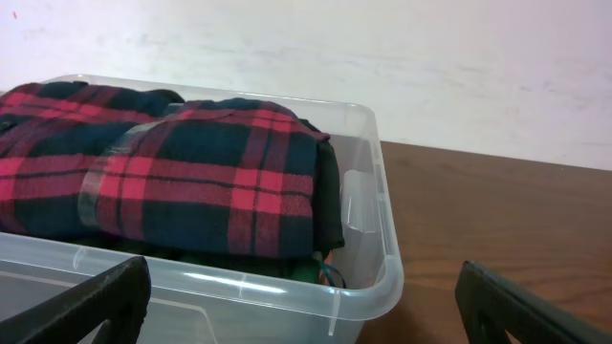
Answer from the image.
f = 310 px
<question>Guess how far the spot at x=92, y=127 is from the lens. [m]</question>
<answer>0.216 metres</answer>
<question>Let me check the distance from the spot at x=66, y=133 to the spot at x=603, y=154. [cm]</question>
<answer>79.3 centimetres</answer>
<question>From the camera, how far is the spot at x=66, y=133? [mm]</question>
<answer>207 millimetres</answer>
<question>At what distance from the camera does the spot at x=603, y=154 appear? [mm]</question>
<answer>562 millimetres</answer>
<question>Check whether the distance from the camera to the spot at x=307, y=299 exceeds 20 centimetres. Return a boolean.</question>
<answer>False</answer>
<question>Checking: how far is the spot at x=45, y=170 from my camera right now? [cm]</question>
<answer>18.5 centimetres</answer>
